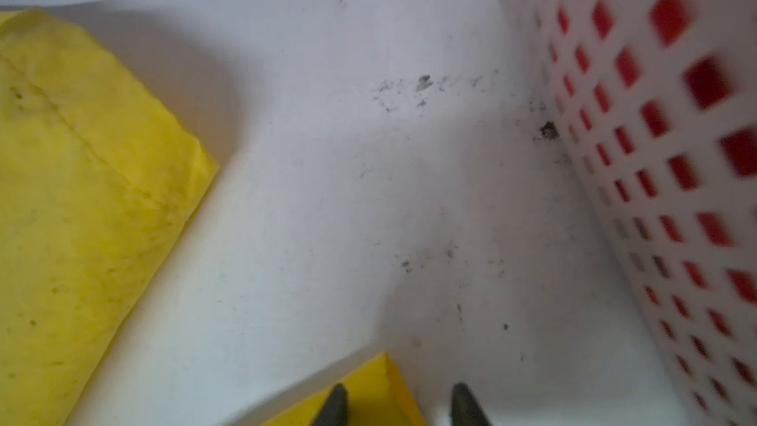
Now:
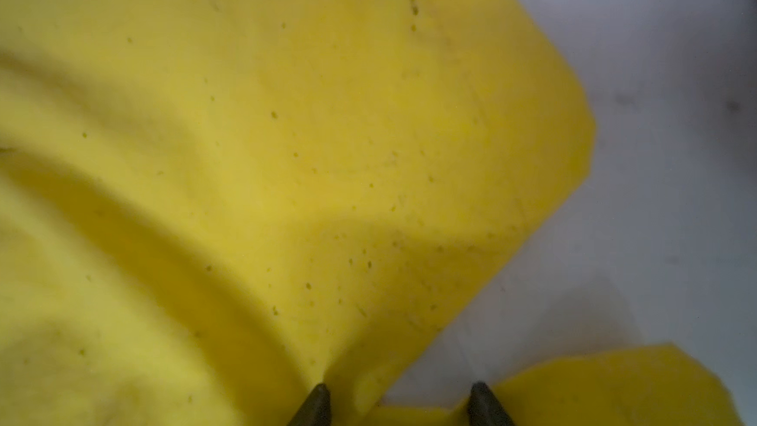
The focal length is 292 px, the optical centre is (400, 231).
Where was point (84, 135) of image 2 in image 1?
out of view
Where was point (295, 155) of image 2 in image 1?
out of view
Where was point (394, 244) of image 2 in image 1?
out of view
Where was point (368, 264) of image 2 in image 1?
out of view
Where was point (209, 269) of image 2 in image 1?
out of view
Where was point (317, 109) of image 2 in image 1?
out of view
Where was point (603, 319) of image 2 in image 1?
out of view
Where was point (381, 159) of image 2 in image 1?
out of view
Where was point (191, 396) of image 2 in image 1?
out of view
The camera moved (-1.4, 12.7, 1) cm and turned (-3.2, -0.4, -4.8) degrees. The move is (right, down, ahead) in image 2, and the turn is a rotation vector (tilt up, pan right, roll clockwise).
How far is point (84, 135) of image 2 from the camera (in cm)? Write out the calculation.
Match in image 1: out of view, so can't triangulate
Estimated depth ≈ 9.5 cm
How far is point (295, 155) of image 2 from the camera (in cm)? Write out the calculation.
Match in image 1: out of view, so can't triangulate
Estimated depth ≈ 9.5 cm
